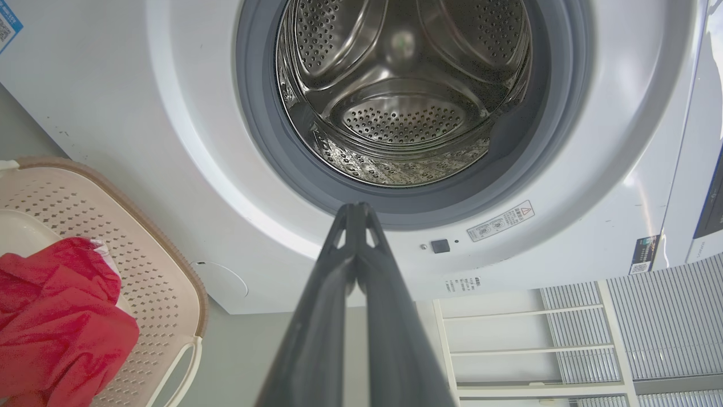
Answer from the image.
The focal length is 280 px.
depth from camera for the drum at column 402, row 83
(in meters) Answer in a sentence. In this image, the depth of the drum at column 402, row 83 is roughly 0.650 m.
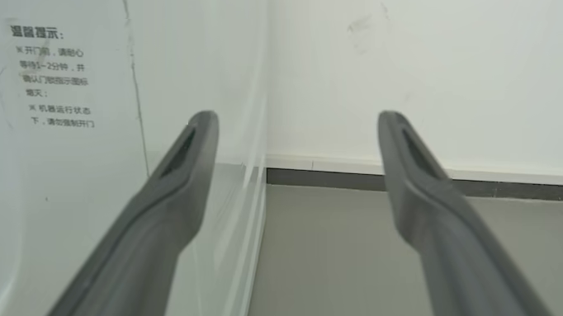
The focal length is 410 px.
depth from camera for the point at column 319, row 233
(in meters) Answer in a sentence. In this image, the depth of the point at column 319, row 233 is roughly 0.850 m.
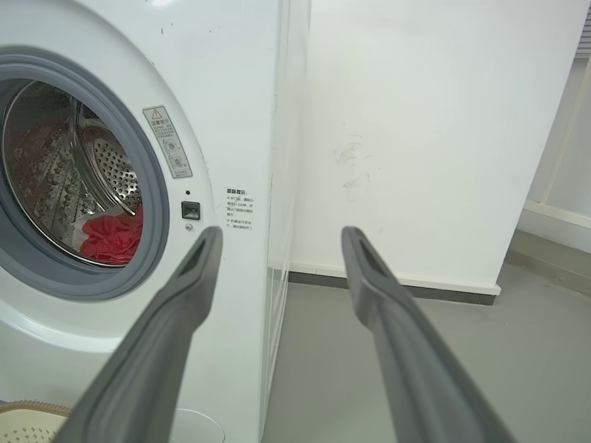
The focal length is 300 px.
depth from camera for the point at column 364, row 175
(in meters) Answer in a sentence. In this image, the depth of the point at column 364, row 175 is roughly 0.959 m.
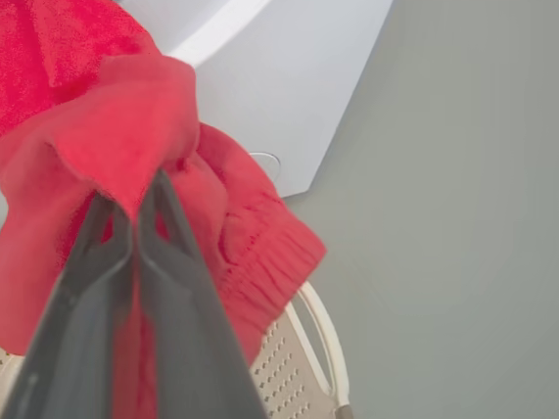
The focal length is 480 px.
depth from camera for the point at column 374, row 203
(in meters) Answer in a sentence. In this image, the depth of the point at column 374, row 203 is roughly 0.672 m.
